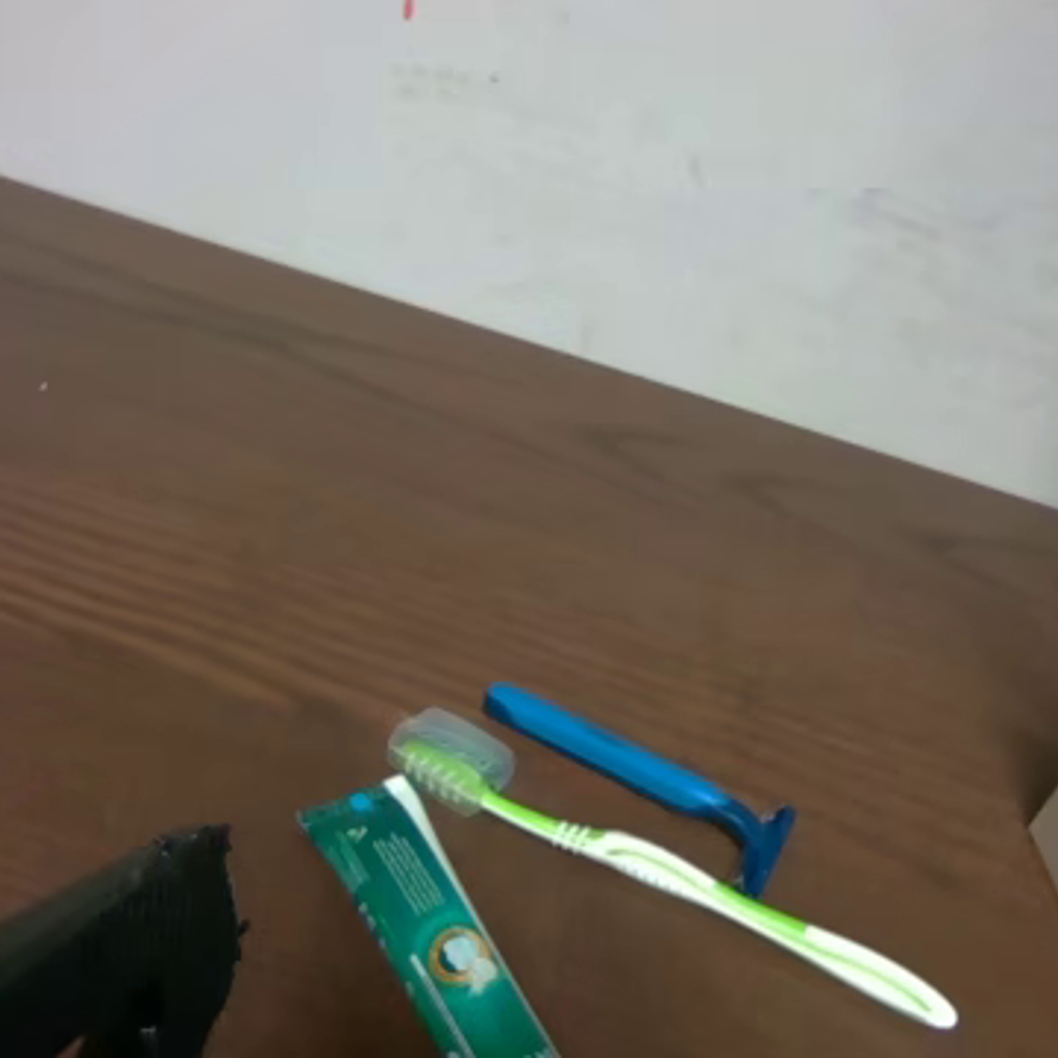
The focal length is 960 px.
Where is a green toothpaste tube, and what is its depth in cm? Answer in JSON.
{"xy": [374, 836], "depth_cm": 27.1}
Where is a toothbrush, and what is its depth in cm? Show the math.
Location: (445, 777)
Edges: (393, 753), (954, 1009)
Size in pixels = √((954 − 393)² + (1009 − 753)²) = 617 px
Real size ≈ 18.7 cm
Distance from the camera = focal length × real size ÷ size in pixels = 960 × 18.7 ÷ 617 = 29.1 cm
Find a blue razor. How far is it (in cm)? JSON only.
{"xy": [524, 709], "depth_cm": 32.9}
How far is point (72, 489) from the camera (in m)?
0.37
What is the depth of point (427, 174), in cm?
56.5
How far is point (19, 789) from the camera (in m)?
0.26
